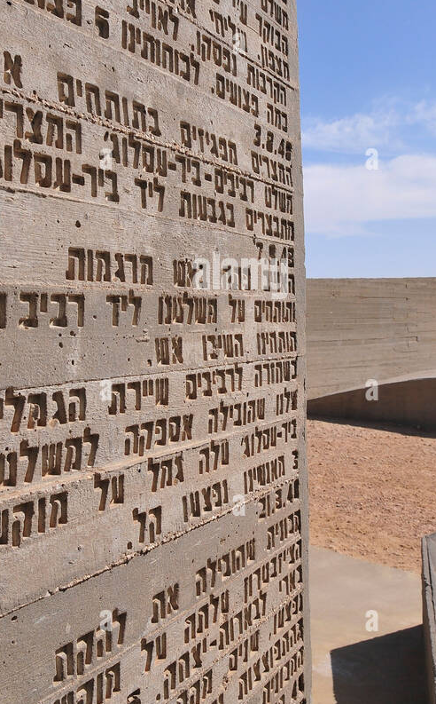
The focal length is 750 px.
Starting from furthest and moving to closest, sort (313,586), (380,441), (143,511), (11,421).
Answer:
1. (380,441)
2. (313,586)
3. (143,511)
4. (11,421)

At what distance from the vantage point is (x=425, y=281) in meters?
20.1

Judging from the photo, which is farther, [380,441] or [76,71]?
[380,441]

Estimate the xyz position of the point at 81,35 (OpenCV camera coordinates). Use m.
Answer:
(-0.48, -1.11, 2.59)

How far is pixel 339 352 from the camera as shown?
17147 mm

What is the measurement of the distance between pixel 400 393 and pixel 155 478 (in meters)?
13.0

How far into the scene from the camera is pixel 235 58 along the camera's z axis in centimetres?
363

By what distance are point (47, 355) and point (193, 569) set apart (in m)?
1.28

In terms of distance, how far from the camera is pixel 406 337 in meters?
19.3

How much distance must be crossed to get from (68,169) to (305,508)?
8.57 feet

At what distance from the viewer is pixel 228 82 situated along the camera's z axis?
3.57 meters

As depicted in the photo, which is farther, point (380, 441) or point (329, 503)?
point (380, 441)

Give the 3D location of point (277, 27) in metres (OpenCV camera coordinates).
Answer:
(0.33, -1.81, 4.09)

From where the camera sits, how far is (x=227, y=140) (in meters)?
3.53

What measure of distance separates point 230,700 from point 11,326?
7.00 feet

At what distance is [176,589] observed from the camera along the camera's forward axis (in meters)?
3.12

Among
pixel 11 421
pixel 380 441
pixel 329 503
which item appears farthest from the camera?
pixel 380 441

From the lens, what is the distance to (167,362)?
306 centimetres

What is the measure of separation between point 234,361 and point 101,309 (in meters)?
1.03

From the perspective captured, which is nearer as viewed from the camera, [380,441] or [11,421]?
[11,421]

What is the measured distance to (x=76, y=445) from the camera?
2.57 m

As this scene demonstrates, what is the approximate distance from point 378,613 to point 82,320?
511cm

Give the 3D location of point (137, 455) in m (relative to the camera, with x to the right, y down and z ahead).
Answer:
(-0.30, 0.39, 2.88)
